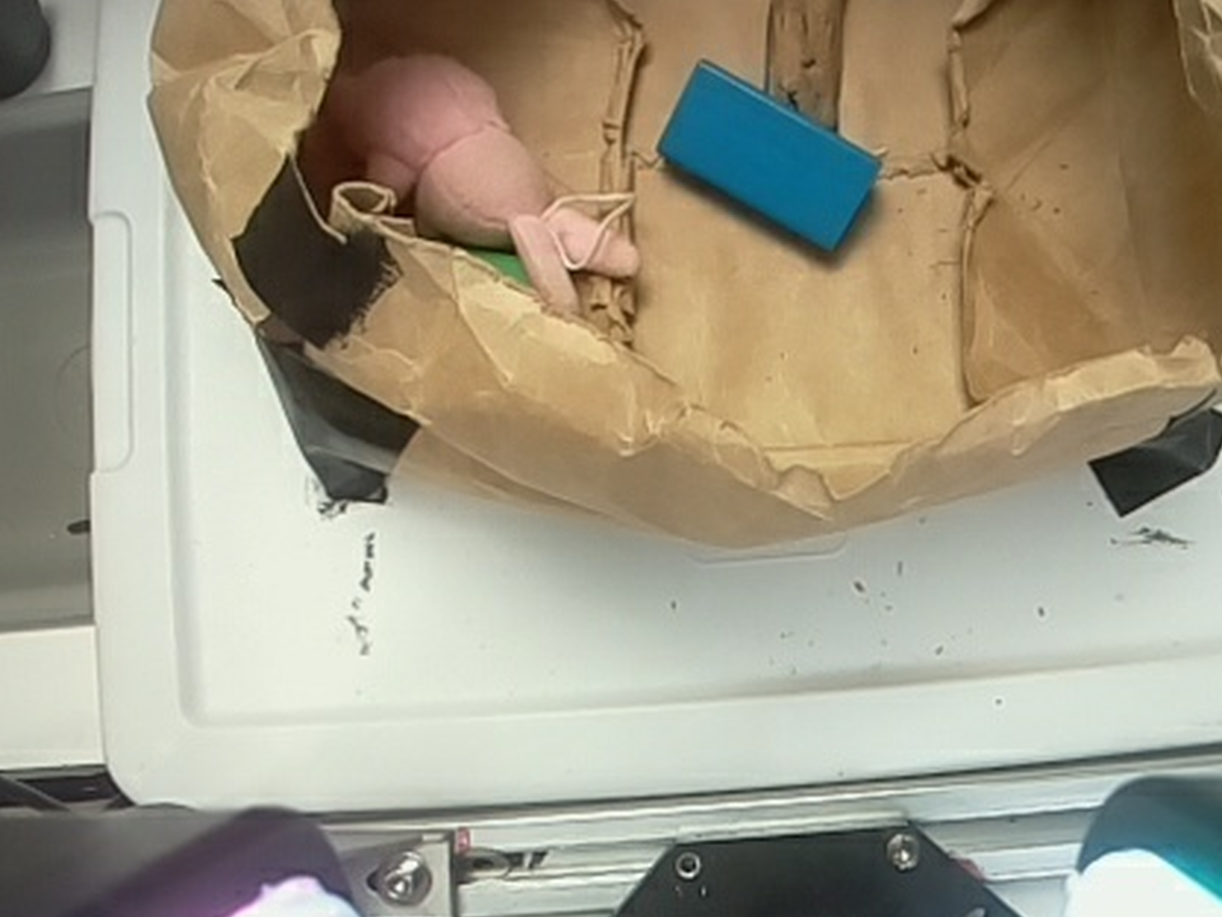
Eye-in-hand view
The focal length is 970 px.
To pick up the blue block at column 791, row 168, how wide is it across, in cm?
2.8cm
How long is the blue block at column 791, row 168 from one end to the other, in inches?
2.4in
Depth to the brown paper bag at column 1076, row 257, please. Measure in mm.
290mm
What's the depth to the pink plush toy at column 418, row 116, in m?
0.263m
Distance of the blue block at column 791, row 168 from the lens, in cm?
27.8cm
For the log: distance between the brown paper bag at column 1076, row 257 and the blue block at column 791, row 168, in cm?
9.1cm
